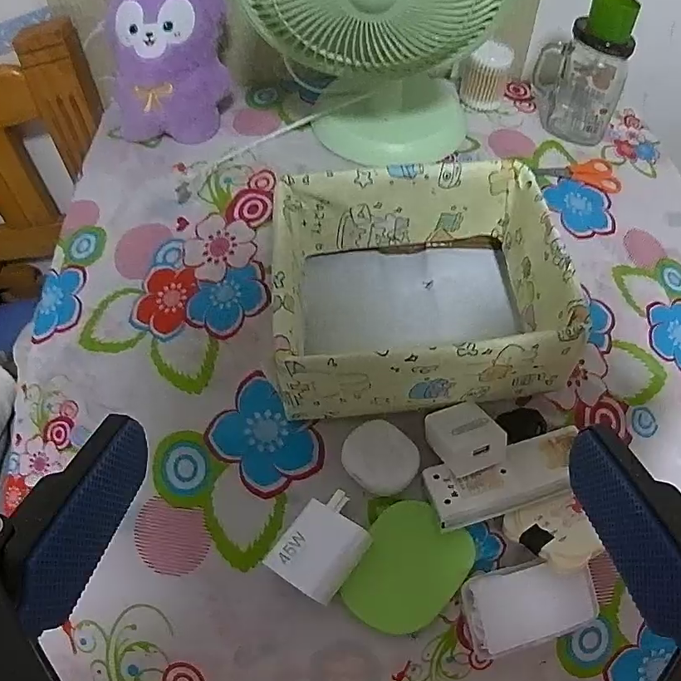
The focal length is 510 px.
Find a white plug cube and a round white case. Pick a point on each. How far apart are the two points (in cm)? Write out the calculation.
White plug cube: pixel (464, 431), depth: about 31.8 cm
Round white case: pixel (379, 456), depth: about 32.9 cm
Difference in the image plane: about 5.8 cm
Depth difference = 32.9 - 31.8 = 1.1 cm
Straight-line distance = sqrt(difference in the image plane^2 + depth difference^2) = sqrt(5.8^2 + 1.1^2) = 5.9 cm
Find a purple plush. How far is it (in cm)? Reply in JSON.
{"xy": [168, 51], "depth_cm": 45.6}
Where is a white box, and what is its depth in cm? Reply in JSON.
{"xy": [533, 604], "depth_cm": 25.5}
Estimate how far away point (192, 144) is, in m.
0.54
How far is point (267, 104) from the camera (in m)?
0.58
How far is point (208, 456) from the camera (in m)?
0.34
